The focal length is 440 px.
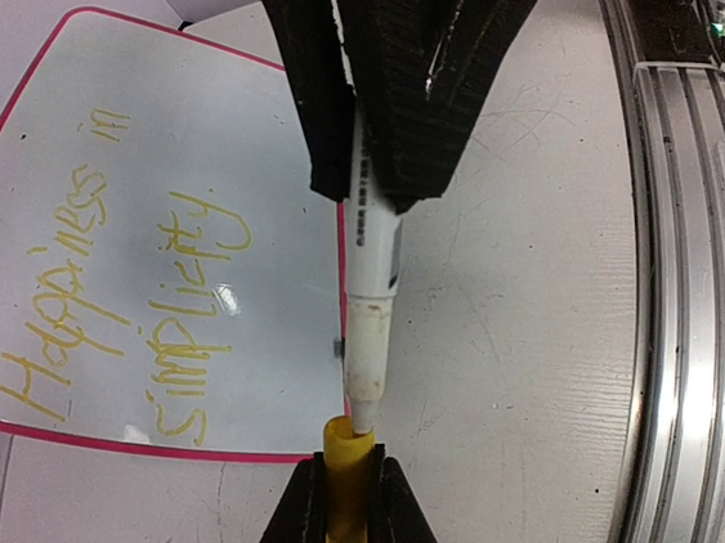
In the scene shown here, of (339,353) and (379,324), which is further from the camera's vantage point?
(339,353)

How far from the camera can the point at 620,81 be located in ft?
1.105

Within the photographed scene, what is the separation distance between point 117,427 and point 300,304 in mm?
149

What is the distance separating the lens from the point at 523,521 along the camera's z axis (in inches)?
9.64

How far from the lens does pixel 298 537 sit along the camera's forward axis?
6.3cm

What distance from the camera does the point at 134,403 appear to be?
0.700 ft

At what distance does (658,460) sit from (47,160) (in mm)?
436

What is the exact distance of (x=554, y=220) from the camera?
0.316 m

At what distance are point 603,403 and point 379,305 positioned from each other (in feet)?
0.819

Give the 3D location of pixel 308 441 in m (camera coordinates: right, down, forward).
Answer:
(-0.034, 0.110, 0.268)

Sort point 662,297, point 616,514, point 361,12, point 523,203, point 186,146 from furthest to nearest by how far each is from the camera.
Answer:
point 523,203
point 186,146
point 662,297
point 616,514
point 361,12

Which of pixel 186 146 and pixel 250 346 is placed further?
pixel 186 146

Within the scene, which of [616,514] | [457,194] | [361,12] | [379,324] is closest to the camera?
[361,12]

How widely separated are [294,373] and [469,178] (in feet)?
0.699

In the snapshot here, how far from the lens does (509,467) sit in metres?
0.263

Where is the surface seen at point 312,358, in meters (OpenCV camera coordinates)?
(-0.034, 0.059, 0.294)

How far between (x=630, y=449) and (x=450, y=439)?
0.410 feet

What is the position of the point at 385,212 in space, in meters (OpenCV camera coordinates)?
(0.004, -0.010, 0.076)

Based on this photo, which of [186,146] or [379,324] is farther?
[186,146]

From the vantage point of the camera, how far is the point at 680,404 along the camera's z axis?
22.4cm

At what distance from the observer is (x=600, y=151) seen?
12.62 inches

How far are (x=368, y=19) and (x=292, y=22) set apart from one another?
0.73 inches

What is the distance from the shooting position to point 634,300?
271 mm
